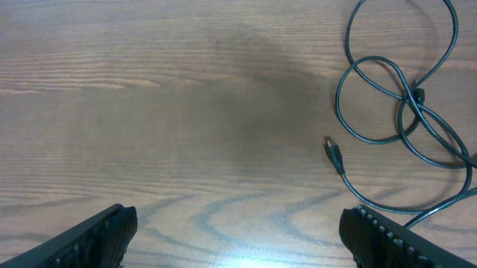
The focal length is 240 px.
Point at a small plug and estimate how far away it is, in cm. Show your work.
Location: (333, 152)
Edge pixels: (328, 137), (340, 174)
Apparent size = sqrt((340 - 328)**2 + (174 - 137)**2) = 39 px
Real size ~ 5.6 cm
Depth = focal length * real size / apparent size = 240 * 5.6 / 39 = 34.5 cm
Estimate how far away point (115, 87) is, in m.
0.413
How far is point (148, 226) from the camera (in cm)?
34.3
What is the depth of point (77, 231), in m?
0.073
